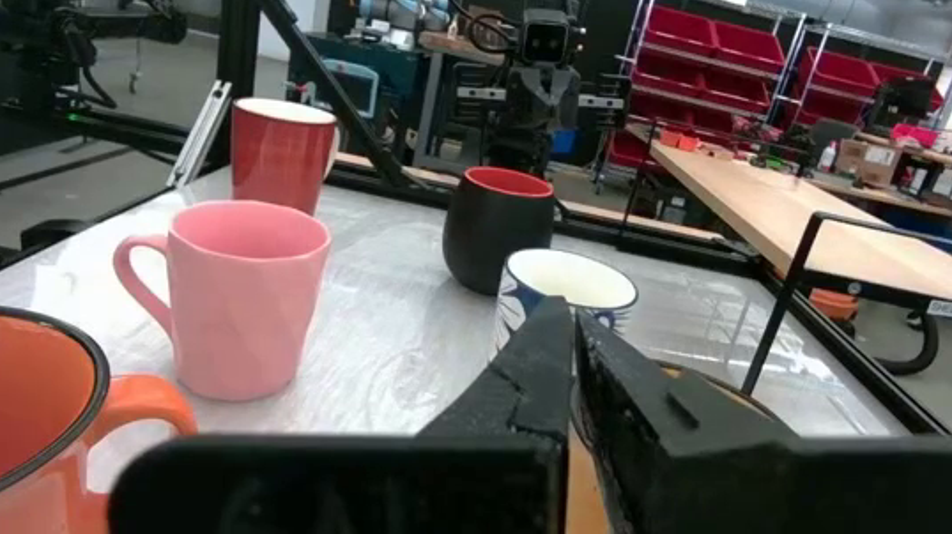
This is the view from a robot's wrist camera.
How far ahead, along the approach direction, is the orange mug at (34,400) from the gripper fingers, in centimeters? 7.7
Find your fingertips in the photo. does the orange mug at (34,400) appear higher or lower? Lower
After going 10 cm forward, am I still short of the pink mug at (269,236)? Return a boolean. True
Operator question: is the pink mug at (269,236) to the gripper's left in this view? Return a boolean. True
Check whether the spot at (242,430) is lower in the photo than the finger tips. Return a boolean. True
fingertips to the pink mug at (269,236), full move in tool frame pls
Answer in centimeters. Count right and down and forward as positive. -16.6, 8.6, 25.2
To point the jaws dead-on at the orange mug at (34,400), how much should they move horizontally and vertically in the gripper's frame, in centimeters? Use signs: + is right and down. -18.5, 8.1
